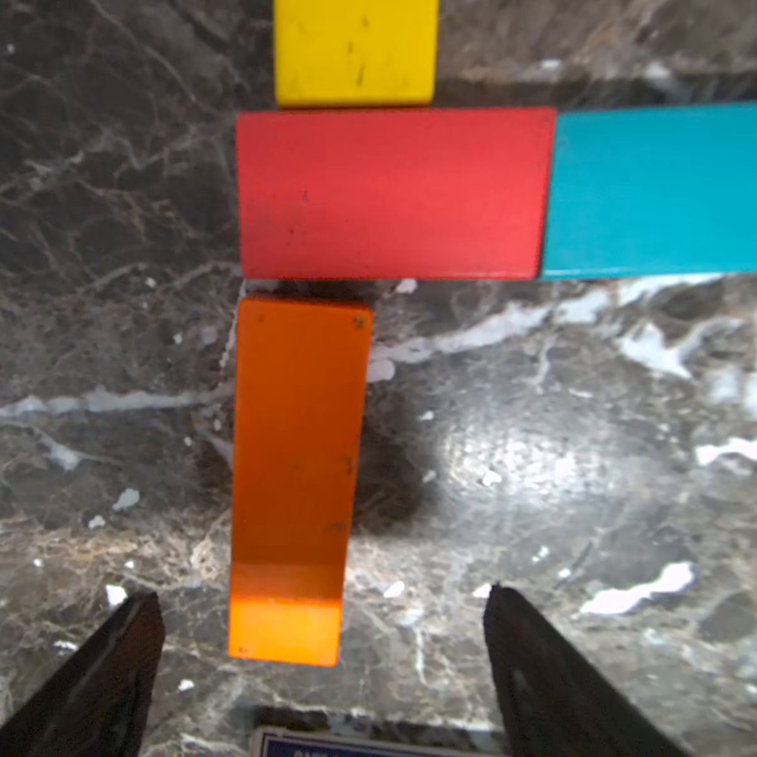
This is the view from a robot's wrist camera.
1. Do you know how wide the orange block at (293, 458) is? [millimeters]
29 millimeters
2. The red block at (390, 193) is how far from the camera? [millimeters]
83 millimeters
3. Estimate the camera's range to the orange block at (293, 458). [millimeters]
98 millimeters
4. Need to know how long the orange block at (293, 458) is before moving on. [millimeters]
89 millimeters
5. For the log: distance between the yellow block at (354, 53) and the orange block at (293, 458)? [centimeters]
7.7 centimeters
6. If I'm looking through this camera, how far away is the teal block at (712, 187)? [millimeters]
80 millimeters
